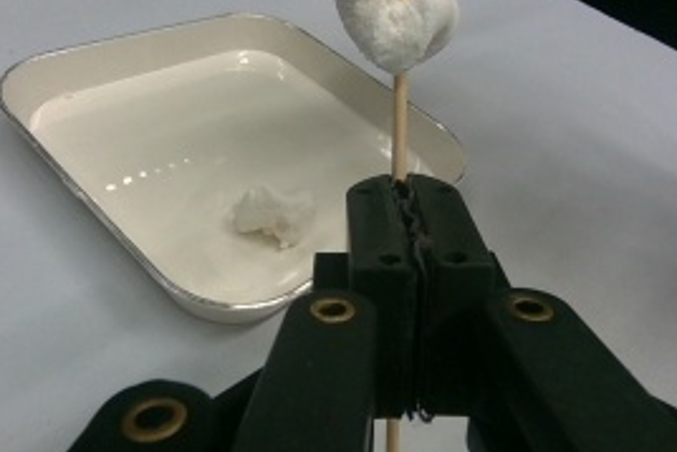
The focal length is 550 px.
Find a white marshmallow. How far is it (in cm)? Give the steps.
Location: (274, 213)
Endpoints: (233, 213), (308, 222)
Size in the image = √((308 − 233)² + (222 − 213)²) = 76 px
Physical size ≈ 2.8 cm
Distance = focal length × physical size / size in the image = 550 × 2.8 / 76 = 20.3 cm
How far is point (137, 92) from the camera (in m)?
0.25
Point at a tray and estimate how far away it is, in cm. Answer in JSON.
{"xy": [178, 114], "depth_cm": 24.3}
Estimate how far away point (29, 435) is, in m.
0.14
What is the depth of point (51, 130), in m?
0.22
